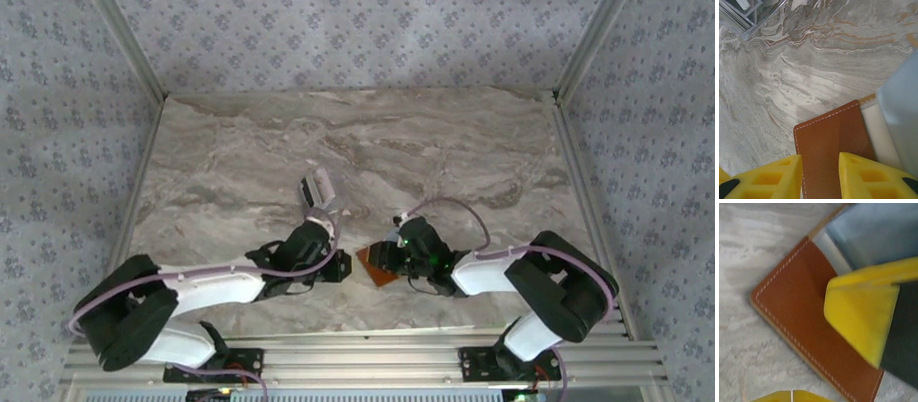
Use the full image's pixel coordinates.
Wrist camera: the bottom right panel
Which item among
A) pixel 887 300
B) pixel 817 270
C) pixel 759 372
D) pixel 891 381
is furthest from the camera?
pixel 891 381

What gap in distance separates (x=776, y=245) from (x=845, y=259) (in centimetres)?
5.0

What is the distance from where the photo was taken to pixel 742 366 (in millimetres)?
123

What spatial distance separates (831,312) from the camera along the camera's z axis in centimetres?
12.8

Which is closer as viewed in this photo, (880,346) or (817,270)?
(880,346)

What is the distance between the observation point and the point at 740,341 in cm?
12.3

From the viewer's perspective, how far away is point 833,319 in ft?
0.418

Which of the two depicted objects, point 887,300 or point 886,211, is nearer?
point 887,300

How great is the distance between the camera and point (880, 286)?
0.355 feet

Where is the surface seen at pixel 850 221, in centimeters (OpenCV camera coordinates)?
(2.0, -5.1, 16.4)

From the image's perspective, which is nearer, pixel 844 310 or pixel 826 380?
pixel 844 310

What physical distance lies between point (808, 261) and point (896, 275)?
2.07 inches

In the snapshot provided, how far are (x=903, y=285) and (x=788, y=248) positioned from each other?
7.3cm

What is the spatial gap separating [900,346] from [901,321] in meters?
0.011

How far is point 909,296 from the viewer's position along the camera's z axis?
103 mm

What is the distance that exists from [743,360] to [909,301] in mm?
82

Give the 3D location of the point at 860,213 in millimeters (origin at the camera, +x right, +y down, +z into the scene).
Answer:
(26, -56, 163)

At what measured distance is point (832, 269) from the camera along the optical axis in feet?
0.532

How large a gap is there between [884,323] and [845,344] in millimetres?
56

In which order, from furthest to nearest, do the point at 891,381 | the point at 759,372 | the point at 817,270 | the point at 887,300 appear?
the point at 891,381
the point at 817,270
the point at 759,372
the point at 887,300

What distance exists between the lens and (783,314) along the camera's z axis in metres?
0.131

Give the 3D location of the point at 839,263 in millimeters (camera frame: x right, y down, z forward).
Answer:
(13, -26, 167)

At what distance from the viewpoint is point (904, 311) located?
10.5cm
